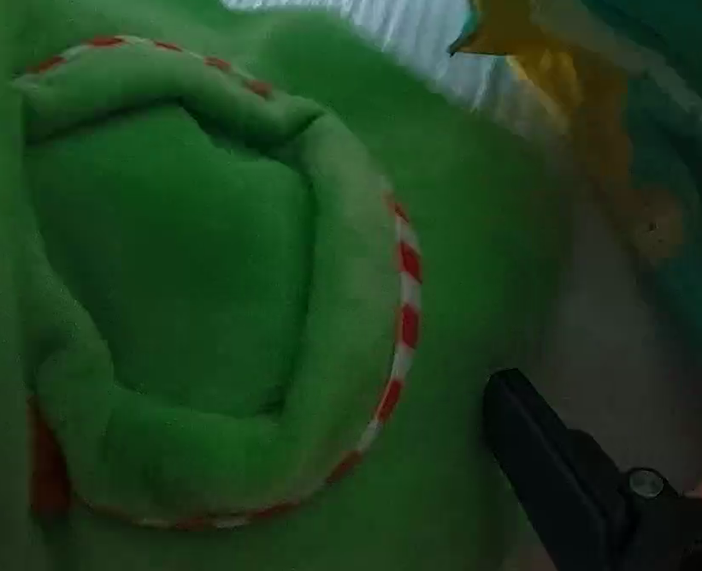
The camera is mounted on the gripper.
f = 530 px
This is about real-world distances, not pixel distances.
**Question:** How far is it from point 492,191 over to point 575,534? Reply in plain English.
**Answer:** Roughly 4 inches.

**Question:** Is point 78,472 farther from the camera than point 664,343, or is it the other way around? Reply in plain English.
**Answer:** Point 664,343, I'd say.

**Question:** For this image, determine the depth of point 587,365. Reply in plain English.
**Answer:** Maybe 6 inches.

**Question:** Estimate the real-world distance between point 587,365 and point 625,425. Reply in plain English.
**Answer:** Estimated: 1 inch.

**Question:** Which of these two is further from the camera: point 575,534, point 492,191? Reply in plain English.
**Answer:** Point 492,191 is farther.

